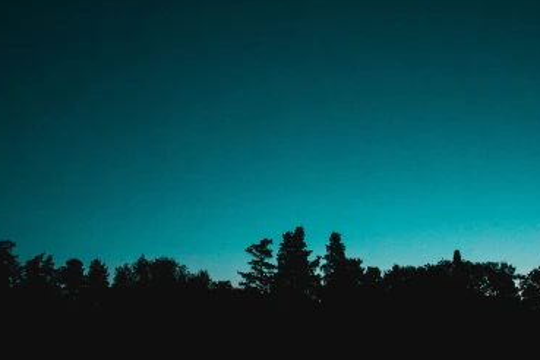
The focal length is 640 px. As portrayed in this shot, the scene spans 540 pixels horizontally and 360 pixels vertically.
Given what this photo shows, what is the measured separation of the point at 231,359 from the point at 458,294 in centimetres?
3016

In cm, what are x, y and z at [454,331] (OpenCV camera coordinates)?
(2101, 1751, 7500)

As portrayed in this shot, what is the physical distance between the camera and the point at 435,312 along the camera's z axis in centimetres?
7791

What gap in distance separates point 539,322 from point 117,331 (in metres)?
52.5

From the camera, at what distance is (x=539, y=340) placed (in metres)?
77.1

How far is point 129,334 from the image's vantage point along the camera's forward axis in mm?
76892

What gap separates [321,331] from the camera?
76.6 meters

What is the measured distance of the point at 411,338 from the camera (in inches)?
2908

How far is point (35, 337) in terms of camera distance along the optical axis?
77.4 meters

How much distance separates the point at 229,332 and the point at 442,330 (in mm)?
24774

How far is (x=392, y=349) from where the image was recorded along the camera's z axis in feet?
239

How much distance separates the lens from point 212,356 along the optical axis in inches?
2820

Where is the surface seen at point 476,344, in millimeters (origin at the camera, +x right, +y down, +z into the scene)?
(23012, 18605, 73499)

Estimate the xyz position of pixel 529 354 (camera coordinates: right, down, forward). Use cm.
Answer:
(2892, 1976, 7388)

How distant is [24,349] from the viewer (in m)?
74.3
